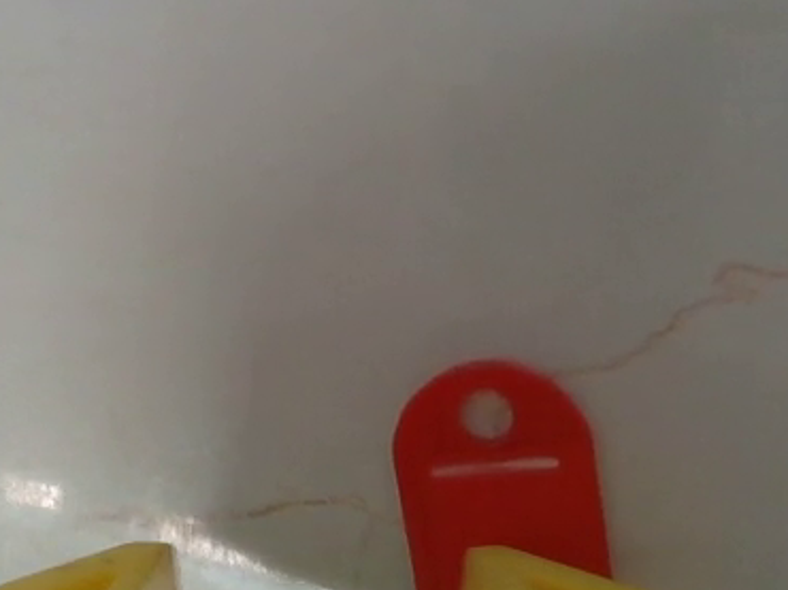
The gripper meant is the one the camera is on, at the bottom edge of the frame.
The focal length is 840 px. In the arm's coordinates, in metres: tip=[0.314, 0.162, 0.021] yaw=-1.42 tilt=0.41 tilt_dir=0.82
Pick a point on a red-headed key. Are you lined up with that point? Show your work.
Red-headed key: at (495, 488)
Where the gripper would land: (339, 549)
Gap right in the picture: about 0.019 m
Gap up in the picture: about 0.011 m
Picture right, in the arm's axes = (cos(yaw), sin(yaw)) = (cos(-1.42), sin(-1.42)) = (0.150, -0.989)
Picture up, in the arm's axes = (-sin(yaw), cos(yaw)) = (0.989, 0.150)
Move = gap right * picture right + gap up * picture up = 0.019 * (0.150, -0.989) + 0.011 * (0.989, 0.150) = (0.014, -0.017) m
Target = tip + move = (0.314, 0.162) + (0.014, -0.017) = (0.328, 0.145) m
Distance to move = sqrt(0.014^2 + (-0.017)^2) = 0.022 m
Lined up (within 0.02 m)? 0.022 >= 0.02, so no
